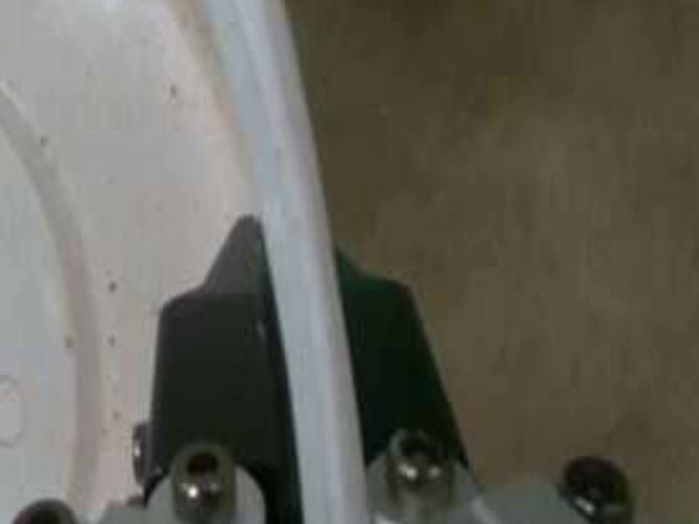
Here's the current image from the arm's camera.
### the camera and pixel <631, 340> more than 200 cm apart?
No

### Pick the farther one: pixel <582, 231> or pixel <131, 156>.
Pixel <582, 231>

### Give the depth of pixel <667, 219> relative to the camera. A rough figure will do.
69 cm

